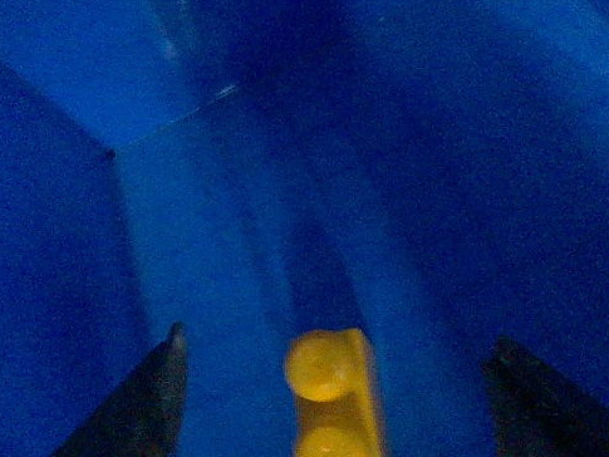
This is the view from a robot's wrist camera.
<question>Nearer to camera: point [598, 232], or point [246, 201]?</question>
<answer>point [598, 232]</answer>
<question>Give me the range from the camera to the orange-yellow two-stud block at [337, 414]. Report lengths in cm. Number only.</question>
<answer>19</answer>
<question>Report the depth value at point [245, 224]. Report lengths in cm. Number only.</question>
<answer>30</answer>
<question>farther from camera: point [342, 397] than point [556, 278]?</question>
<answer>No</answer>
<question>How much distance separates the camera from point [510, 424]? Report lengths in cm. Number only.</question>
<answer>9</answer>
